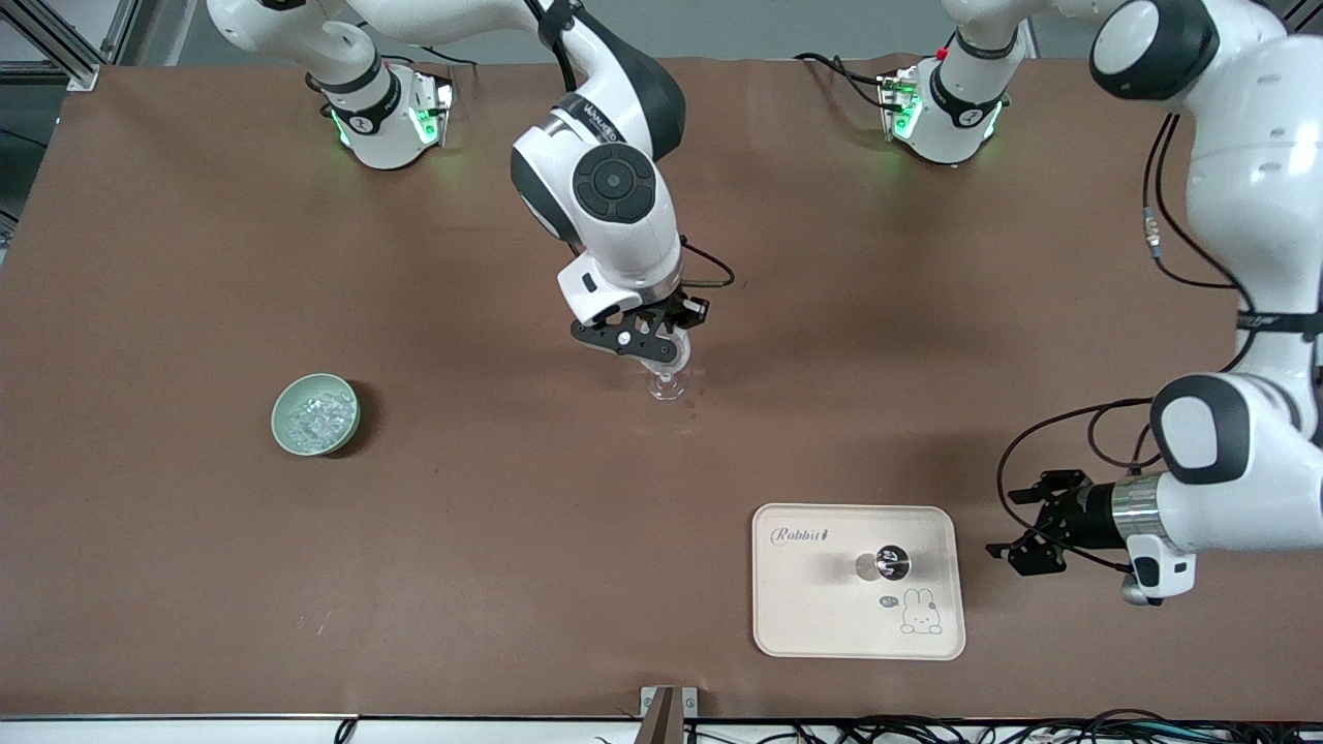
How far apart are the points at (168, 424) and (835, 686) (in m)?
1.136
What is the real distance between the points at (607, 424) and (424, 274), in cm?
44.0
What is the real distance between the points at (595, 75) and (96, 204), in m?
1.203
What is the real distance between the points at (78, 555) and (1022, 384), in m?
1.521
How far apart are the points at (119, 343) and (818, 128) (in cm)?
131.6
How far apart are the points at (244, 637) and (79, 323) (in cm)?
65.1
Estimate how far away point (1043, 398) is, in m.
1.114
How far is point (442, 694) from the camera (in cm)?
97.6
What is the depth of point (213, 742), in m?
0.962
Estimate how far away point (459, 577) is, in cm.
103.5
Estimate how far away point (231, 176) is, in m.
1.301
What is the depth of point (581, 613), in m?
1.011
